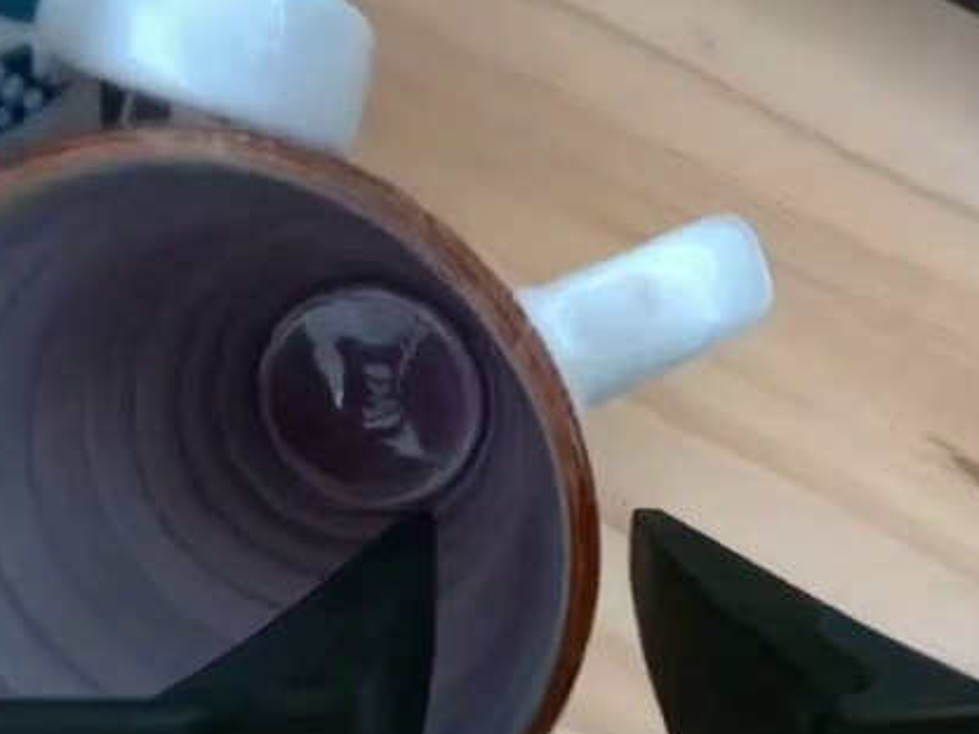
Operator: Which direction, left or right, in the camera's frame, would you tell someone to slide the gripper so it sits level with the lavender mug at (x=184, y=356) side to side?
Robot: left
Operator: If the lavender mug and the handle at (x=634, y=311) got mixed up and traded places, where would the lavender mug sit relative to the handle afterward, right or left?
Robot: right
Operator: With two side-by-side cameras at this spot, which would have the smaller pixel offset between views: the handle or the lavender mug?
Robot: the lavender mug
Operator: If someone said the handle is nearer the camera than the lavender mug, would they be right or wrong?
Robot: right
